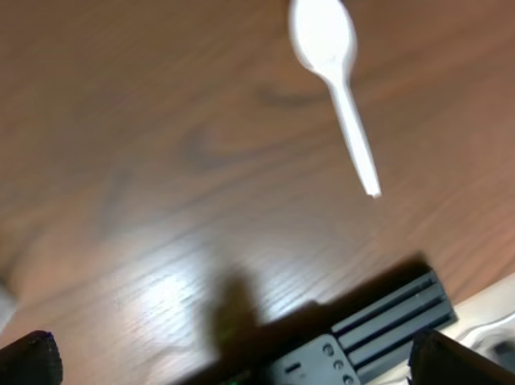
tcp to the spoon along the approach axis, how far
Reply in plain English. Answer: Along the tool axis, the spoon sits beyond the tool tip by 10.3 inches.
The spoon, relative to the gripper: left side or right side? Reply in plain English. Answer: To center on the spoon, the arm must translate right.
